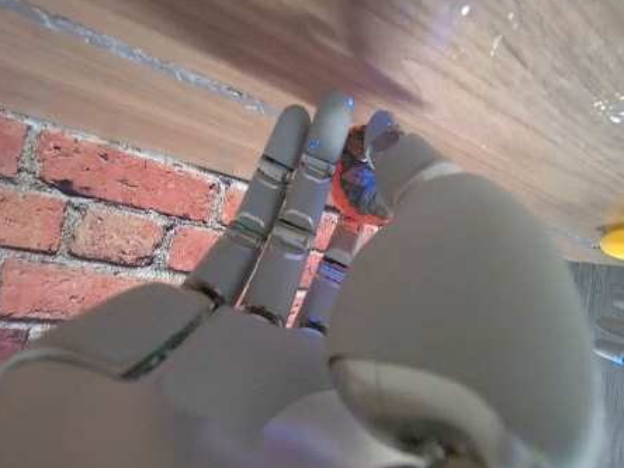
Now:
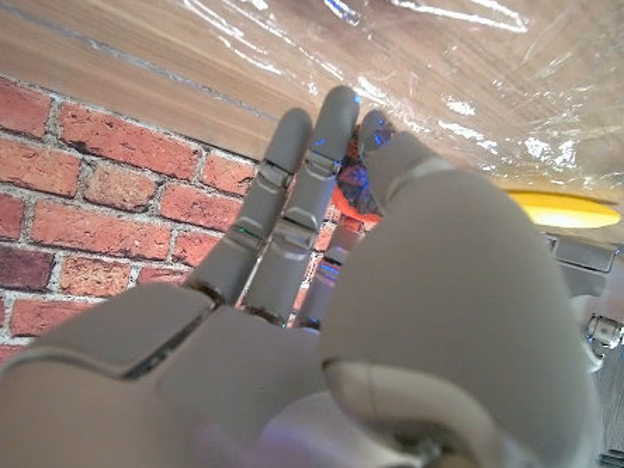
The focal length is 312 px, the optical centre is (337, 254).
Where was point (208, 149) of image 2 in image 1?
[228, 182]
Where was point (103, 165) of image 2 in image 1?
[95, 208]
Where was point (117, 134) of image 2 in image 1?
[114, 168]
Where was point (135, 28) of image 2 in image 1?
out of view
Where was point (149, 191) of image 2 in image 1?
[155, 239]
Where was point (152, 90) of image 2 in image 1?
[155, 102]
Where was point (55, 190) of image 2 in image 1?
[31, 245]
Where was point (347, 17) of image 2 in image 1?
out of view
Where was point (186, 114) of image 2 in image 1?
[203, 137]
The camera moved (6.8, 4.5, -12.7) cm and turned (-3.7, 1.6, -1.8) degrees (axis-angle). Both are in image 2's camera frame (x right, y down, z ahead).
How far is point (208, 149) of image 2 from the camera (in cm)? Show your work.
Match in image 1: (228, 182)
Lens distortion: small, but non-square pixels can throw off triangulation
Depth ≈ 56.4 cm
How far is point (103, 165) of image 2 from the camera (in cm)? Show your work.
Match in image 1: (95, 208)
Lens distortion: small, but non-square pixels can throw off triangulation
Depth ≈ 48.6 cm
